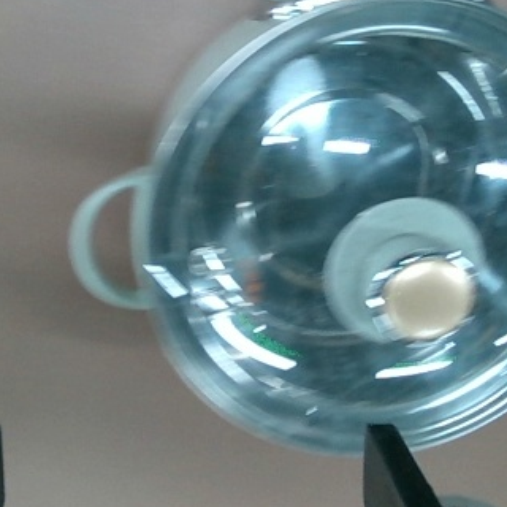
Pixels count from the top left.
- left or right to line up w/ the lid? Use a full sentence.
- Measured against the claw, the lid lies right.
- Gripper-frame vertical error to the lid? In centimetres, please. Roughly is fine. Use a full sentence.
- In the tool frame, the up-or-down offset from the tool line to the lid is 4 cm up.
- How far must the jaws travel forward to reach the level of the lid? In centimetres, please. Roughly is fine. Use a full sentence.
- Ignoring sideways offset, the lid is ahead of the fingertips along the gripper's axis by 10 cm.
